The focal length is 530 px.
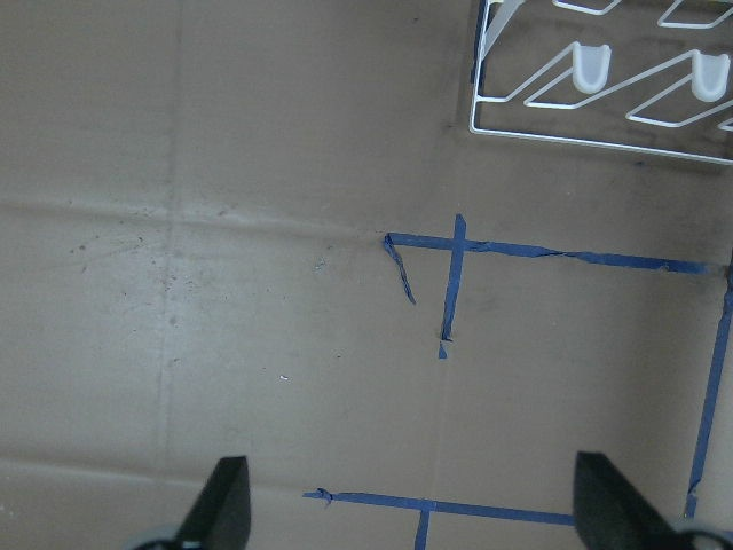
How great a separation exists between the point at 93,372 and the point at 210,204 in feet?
0.62

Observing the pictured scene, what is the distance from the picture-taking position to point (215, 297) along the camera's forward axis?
1.537 feet

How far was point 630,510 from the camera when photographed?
115 mm

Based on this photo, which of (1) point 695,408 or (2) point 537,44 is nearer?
(2) point 537,44

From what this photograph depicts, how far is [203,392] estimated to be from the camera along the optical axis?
47.9cm

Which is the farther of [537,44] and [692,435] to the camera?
[692,435]

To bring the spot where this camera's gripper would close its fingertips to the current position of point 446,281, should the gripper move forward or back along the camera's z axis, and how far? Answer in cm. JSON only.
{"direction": "forward", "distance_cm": 30.3}

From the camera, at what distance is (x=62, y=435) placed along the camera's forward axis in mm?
487

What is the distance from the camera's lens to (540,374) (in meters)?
0.47

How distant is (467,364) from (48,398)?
0.38m

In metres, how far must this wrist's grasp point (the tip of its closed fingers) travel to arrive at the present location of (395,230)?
0.31

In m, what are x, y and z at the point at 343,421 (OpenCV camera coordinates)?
(-0.027, 0.135, 0.479)

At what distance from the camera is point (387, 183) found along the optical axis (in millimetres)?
454

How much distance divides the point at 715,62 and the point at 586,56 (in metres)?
0.07

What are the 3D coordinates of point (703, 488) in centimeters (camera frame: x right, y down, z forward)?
(30.1, 19.8, 47.9)

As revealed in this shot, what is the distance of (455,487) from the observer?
485mm

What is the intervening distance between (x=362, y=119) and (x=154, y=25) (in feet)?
0.63

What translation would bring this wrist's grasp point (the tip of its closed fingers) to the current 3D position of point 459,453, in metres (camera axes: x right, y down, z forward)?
(0.068, 0.105, 0.321)

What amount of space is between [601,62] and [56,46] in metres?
0.43

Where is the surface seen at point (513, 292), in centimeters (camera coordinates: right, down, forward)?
(12.3, 1.8, 46.3)

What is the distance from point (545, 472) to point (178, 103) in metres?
0.46

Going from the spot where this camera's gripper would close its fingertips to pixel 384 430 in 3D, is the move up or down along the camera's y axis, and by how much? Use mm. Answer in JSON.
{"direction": "down", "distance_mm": 83}

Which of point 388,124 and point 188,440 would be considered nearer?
point 388,124

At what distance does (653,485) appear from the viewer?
1.578ft

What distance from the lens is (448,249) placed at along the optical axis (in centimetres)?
45.9
